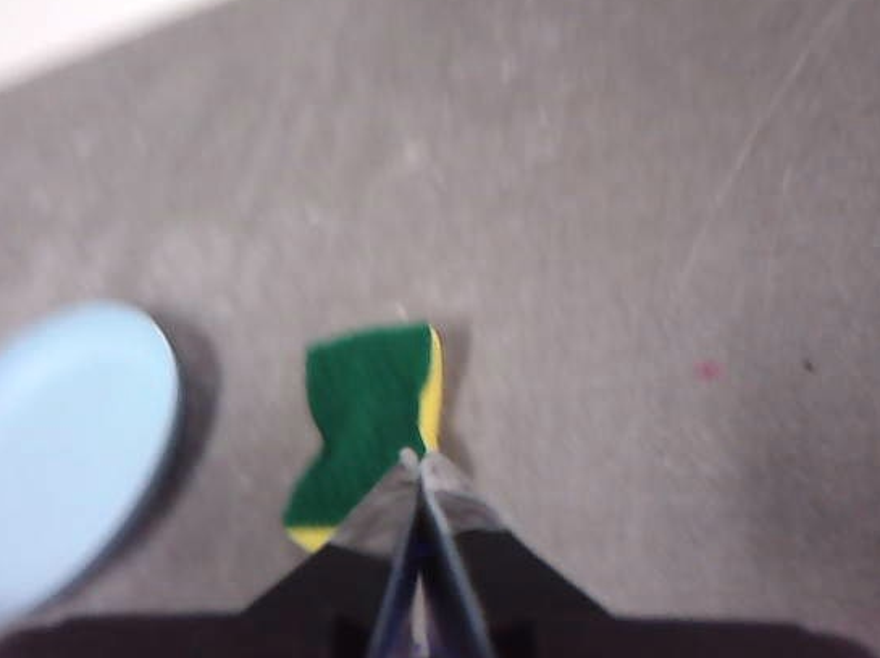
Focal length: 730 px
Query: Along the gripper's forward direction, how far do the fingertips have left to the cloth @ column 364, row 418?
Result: approx. 174 mm
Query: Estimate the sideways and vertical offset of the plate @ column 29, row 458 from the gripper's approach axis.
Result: left by 235 mm and down by 157 mm
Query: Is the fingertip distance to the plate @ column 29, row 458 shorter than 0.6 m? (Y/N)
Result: Y
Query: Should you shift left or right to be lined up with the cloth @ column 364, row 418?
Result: left
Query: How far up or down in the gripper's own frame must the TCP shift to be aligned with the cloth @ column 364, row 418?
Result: down by 80 mm
